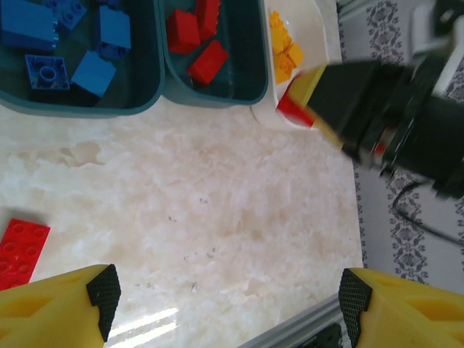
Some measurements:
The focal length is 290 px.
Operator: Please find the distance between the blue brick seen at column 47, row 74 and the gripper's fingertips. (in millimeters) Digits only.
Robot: 279
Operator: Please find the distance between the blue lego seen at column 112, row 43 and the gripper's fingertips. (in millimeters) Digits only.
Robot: 294
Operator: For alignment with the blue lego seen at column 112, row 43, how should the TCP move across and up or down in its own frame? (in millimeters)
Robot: left by 124 and up by 67
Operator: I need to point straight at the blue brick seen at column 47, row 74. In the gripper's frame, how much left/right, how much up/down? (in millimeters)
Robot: left by 174 and up by 41
